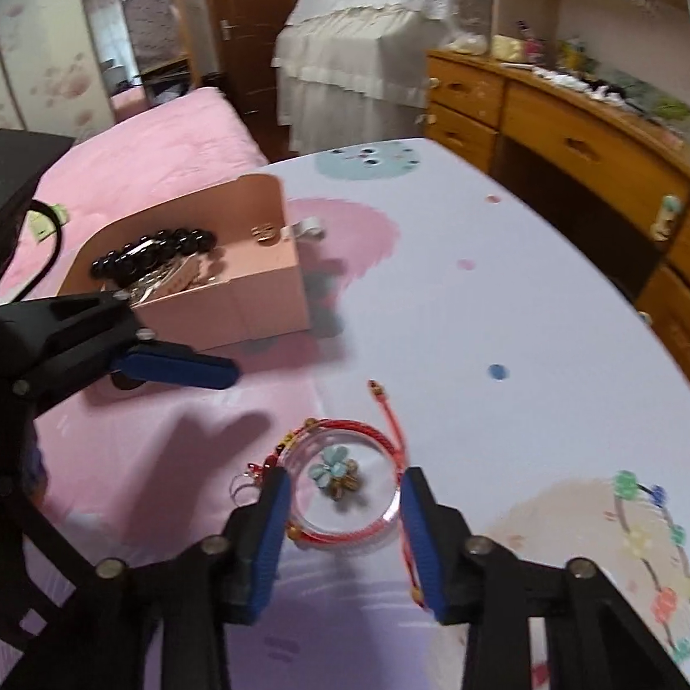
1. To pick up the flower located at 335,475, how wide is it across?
2.0 cm
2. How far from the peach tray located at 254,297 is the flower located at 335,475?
10.0 cm
